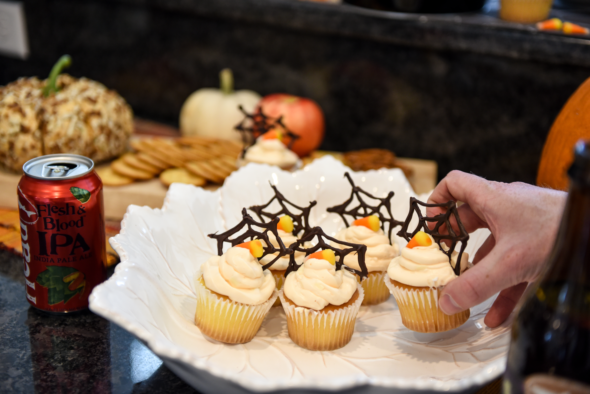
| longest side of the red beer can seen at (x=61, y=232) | 125 mm |
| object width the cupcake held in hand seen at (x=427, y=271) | 57 mm |
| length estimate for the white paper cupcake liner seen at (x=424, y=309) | 68 mm |
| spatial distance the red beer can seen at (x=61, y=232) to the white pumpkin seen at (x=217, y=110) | 481 mm |
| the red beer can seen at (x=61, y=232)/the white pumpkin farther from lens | the white pumpkin |
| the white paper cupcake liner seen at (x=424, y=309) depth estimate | 620 mm |
